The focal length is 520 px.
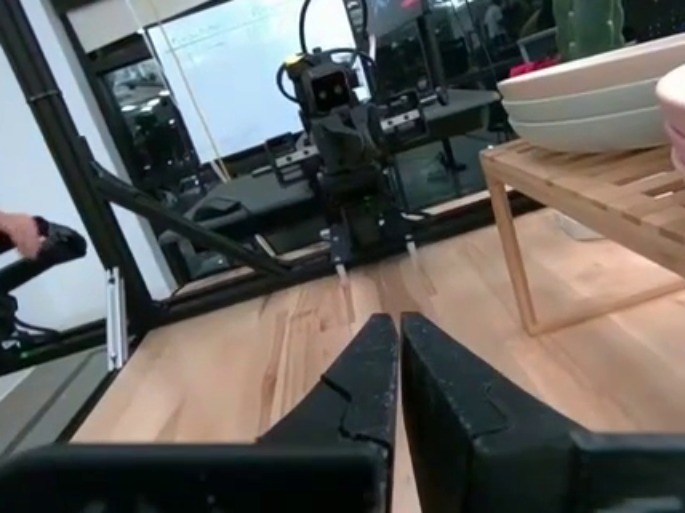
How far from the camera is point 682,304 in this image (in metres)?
0.43

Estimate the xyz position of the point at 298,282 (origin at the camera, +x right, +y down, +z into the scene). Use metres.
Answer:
(-0.065, 0.038, 0.780)

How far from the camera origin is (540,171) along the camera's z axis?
0.32m

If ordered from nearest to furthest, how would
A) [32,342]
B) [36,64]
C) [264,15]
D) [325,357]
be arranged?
[325,357] → [36,64] → [32,342] → [264,15]

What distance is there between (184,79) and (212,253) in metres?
2.73

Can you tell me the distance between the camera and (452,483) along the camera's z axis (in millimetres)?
68

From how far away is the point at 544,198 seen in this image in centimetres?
31.0

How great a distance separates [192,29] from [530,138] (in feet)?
10.55

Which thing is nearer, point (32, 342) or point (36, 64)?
point (36, 64)

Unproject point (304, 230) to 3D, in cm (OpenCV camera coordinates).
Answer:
(-8.2, -5.6, 113.7)

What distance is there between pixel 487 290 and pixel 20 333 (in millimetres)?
736

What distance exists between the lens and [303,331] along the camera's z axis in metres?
0.62

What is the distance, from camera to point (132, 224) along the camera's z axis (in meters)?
0.80

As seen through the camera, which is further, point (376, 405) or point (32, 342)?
point (32, 342)

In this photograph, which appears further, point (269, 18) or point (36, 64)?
point (269, 18)

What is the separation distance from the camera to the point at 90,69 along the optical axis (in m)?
3.12

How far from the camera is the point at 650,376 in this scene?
365 millimetres

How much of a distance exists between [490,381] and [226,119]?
340.3cm

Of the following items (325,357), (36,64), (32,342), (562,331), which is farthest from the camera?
(32,342)

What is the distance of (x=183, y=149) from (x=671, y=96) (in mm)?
3420

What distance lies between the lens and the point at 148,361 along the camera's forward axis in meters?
0.68

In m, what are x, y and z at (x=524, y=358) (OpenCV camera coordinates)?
(0.152, 0.085, 0.432)

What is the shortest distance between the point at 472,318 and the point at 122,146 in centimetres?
326.9
